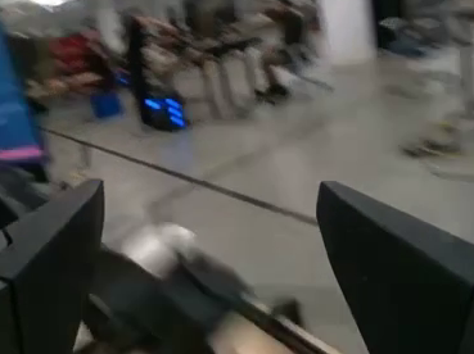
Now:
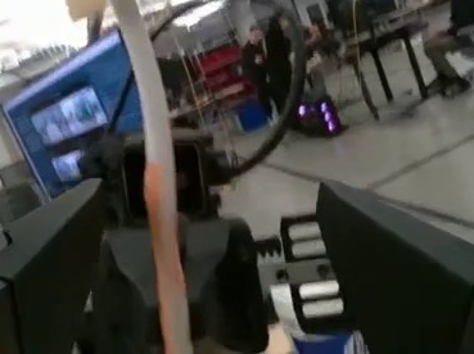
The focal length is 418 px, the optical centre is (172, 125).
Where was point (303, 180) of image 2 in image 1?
[152, 169]
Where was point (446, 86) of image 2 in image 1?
[273, 94]
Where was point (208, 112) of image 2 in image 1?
[61, 96]
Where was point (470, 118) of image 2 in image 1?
[288, 123]
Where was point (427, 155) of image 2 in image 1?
[254, 152]
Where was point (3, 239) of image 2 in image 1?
on the gripper
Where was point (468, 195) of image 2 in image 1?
[281, 186]
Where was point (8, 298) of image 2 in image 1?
on the gripper
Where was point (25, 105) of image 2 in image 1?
out of view
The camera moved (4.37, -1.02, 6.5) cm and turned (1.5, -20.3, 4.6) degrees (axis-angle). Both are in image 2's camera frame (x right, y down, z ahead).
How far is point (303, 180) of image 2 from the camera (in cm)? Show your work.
Match in image 1: (152, 169)
Lens distortion: small
Corrected for the turn = (152, 169) rotated by (-1.5, 20.3, -4.6) degrees = (309, 178)
Disparity in x = 309 - 303 = 6 px, too small to triangulate
Depth by eye ~ 407.6 cm
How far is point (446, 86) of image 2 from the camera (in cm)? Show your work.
Match in image 1: (273, 94)
Lens distortion: small
Corrected for the turn = (273, 94) rotated by (-1.5, 20.3, -4.6) degrees = (449, 85)
Disparity in x = 449 - 446 = 3 px, too small to triangulate
Depth by eye ~ 474.9 cm
